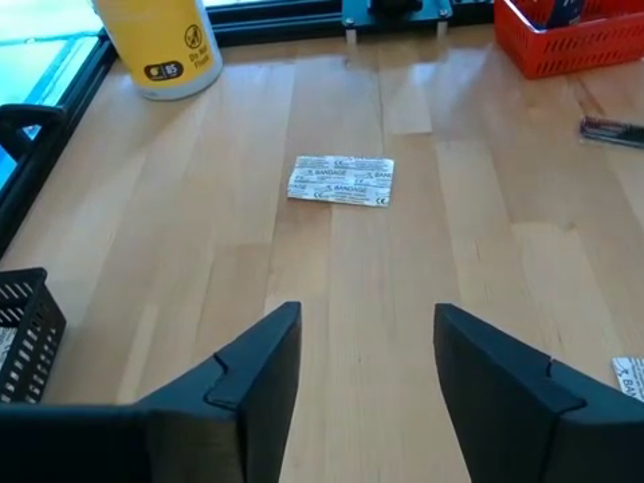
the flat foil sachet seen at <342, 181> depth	15 inches
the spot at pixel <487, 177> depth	14 inches
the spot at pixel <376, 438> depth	10 inches
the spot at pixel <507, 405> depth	3 inches
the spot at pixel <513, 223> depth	13 inches
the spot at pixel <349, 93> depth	18 inches
